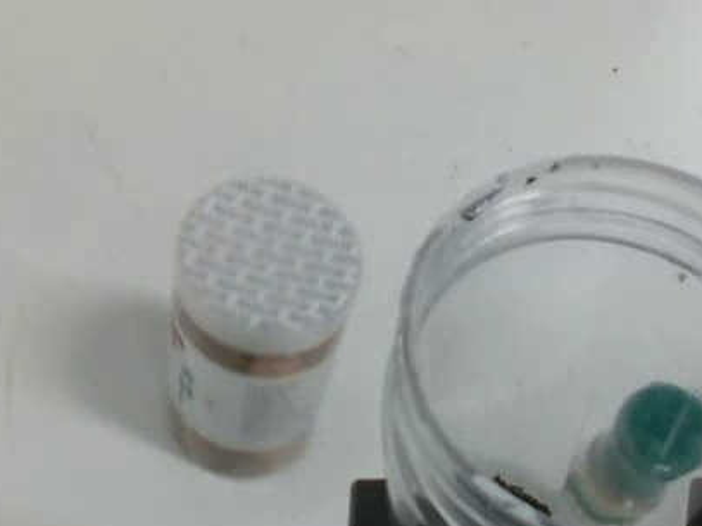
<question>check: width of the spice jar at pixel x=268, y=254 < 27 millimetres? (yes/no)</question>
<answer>no</answer>
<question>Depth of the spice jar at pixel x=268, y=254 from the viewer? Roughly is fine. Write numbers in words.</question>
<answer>three hundred fifty-seven millimetres</answer>
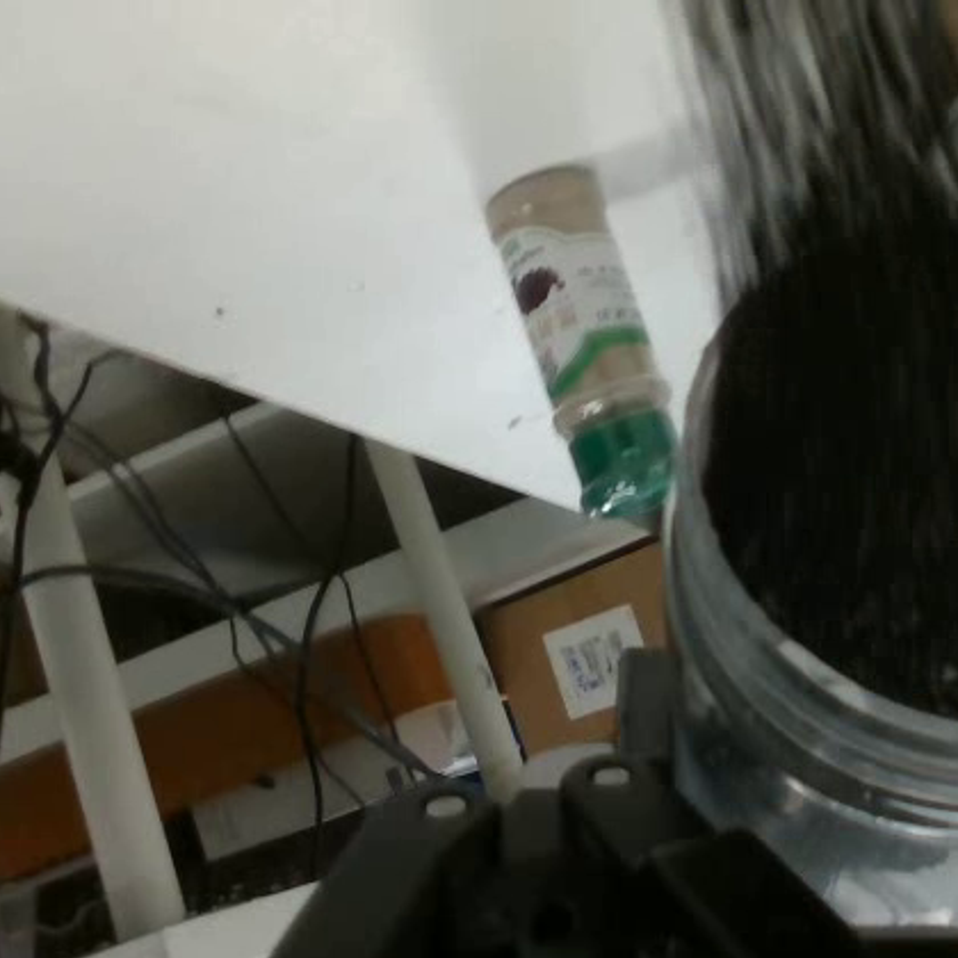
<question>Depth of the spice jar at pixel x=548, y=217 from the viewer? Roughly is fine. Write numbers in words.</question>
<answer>four hundred nineteen millimetres</answer>
